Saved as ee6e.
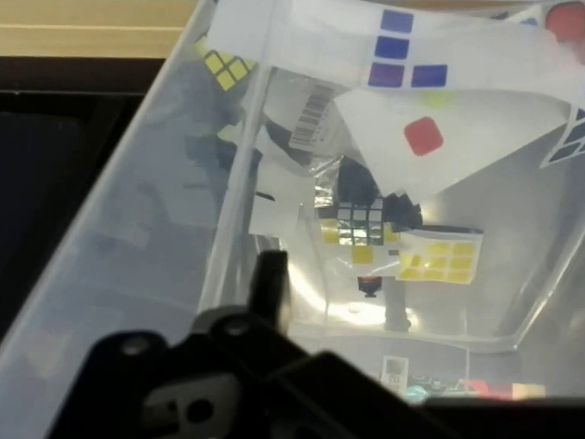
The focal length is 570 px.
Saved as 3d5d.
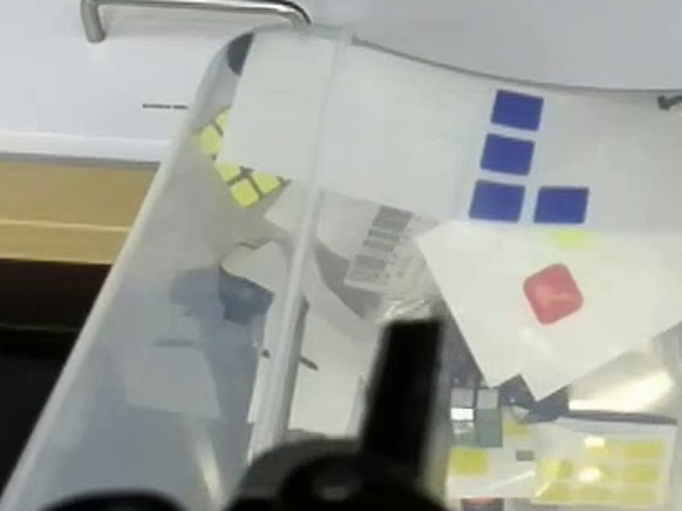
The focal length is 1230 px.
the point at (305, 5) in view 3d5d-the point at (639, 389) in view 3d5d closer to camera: point at (639, 389) in view 3d5d
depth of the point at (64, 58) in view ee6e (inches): 16
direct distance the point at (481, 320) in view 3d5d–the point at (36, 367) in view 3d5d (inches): 10
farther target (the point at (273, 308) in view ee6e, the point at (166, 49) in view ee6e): point at (166, 49) in view ee6e
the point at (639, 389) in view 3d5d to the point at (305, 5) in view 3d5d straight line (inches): 13
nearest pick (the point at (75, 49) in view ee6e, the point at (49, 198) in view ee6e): point at (49, 198) in view ee6e
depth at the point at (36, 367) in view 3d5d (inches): 21
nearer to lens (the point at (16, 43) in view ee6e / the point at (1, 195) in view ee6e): point at (1, 195) in view ee6e
